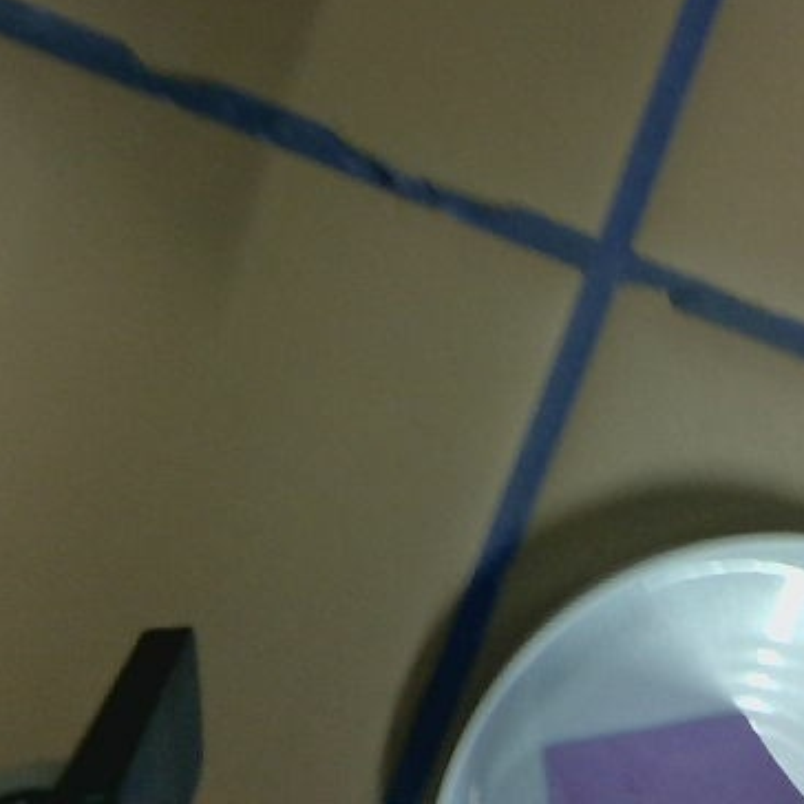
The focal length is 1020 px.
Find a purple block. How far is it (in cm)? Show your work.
Pixel: (710, 760)
Edges: (544, 758), (771, 758)
Size in pixels = 771 - 544 = 227 px
Real size: about 6.9 cm
Depth = focal length * real size / size in pixels = 1020 * 6.9 / 227 = 31.0 cm
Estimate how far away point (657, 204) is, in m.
0.289
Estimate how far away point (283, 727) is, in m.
0.285
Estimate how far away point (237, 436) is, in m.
0.276
